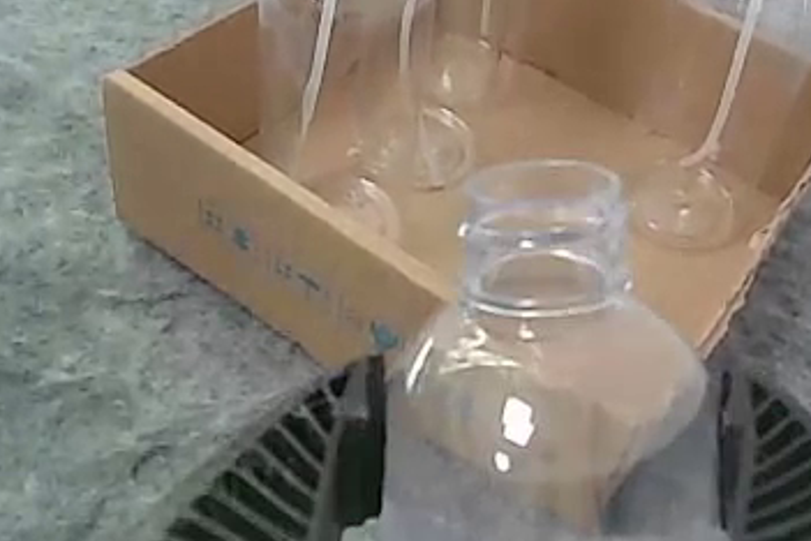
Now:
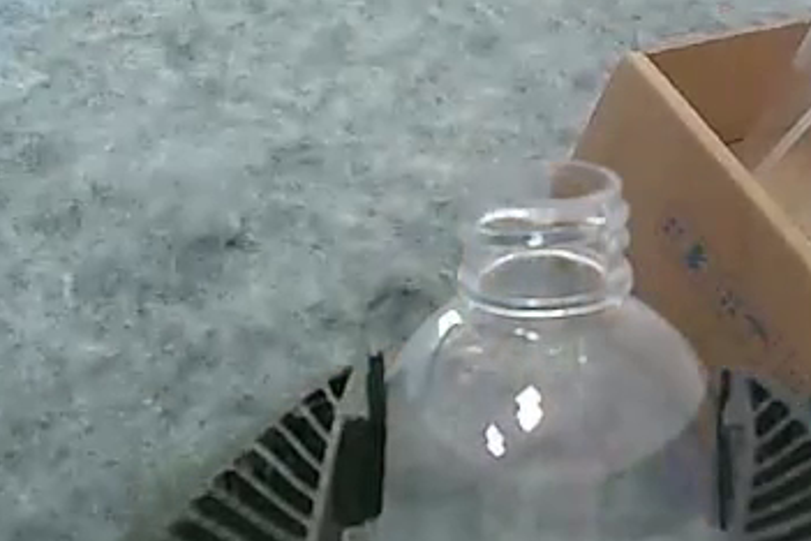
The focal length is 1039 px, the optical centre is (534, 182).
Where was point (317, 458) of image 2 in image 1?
on the gripper
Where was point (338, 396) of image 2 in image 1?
on the gripper
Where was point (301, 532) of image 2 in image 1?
on the gripper
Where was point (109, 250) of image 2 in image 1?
out of view
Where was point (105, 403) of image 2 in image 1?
out of view
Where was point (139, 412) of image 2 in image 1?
out of view
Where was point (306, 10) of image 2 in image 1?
out of view
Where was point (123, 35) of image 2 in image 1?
out of view
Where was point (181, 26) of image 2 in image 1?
out of view
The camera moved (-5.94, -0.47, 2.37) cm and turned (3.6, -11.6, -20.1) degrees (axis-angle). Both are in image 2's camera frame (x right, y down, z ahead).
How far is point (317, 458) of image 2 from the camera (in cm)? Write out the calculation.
Match in image 1: it moves with the camera, so can't triangulate
Depth ≈ 11.1 cm
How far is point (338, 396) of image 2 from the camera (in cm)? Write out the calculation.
Match in image 1: it moves with the camera, so can't triangulate
Depth ≈ 12.2 cm
